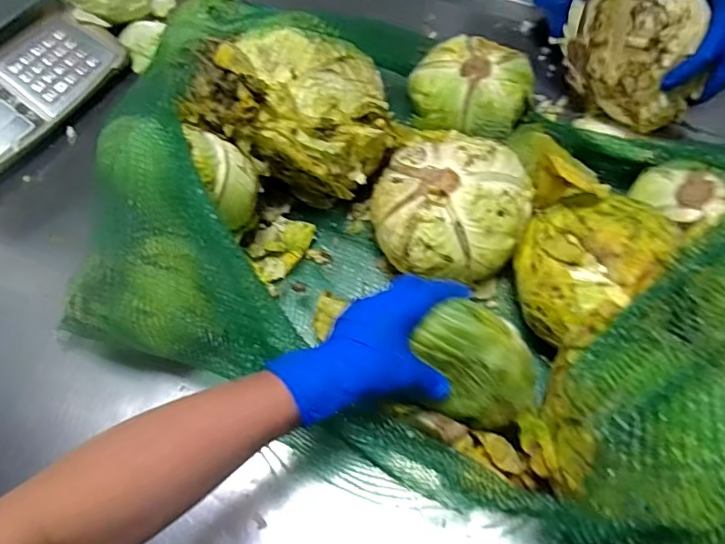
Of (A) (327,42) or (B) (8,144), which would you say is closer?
(A) (327,42)

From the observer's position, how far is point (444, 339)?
43.6 cm

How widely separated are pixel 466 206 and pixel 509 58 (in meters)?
0.247

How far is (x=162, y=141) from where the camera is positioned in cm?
50.9

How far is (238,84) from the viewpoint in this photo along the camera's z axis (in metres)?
0.534

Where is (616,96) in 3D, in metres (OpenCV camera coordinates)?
(0.310, -0.214, 0.649)

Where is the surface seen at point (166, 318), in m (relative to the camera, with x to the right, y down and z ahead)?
(-0.189, 0.045, 0.497)

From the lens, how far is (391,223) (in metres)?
0.574

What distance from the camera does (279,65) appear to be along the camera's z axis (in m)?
0.565

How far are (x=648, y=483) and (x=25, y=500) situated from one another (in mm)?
400

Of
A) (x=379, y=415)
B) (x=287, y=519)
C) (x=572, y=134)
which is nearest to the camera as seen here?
(x=379, y=415)

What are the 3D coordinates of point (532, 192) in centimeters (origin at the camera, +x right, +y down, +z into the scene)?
(18.6, -8.8, 58.0)

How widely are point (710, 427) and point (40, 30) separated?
0.956m

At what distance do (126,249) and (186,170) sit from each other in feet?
0.358

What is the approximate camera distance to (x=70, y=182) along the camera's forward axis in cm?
78.8

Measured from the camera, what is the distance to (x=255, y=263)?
634 millimetres

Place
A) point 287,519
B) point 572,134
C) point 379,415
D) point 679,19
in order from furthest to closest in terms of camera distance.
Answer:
point 572,134 > point 679,19 > point 287,519 > point 379,415

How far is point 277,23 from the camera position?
1.908 feet

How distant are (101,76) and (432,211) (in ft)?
1.930

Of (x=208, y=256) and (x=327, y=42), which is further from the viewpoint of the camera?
(x=327, y=42)

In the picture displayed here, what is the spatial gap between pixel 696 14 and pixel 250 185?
508 mm

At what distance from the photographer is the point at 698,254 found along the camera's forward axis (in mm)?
416

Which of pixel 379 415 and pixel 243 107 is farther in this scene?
pixel 243 107
